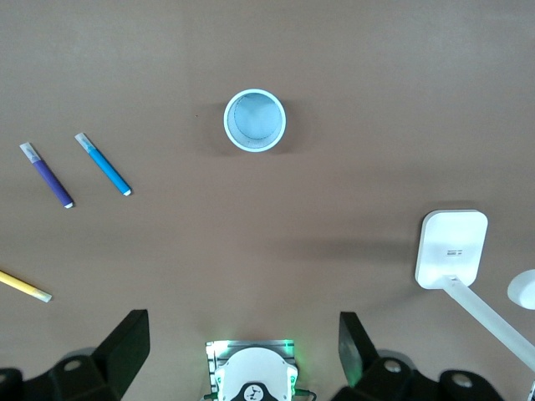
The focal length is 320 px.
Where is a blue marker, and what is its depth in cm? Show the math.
Position in the image: (86, 144)
Endpoints: (78, 134), (129, 194)
Span in the image = sqrt((129 - 78)^2 + (194 - 134)^2) = 79 px
Physical span ≈ 13.5 cm
Depth = focal length * physical span / span in the image = 320 * 13.5 / 79 = 54.7 cm
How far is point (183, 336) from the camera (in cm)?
71.3
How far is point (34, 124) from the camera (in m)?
0.563
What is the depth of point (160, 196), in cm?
60.7
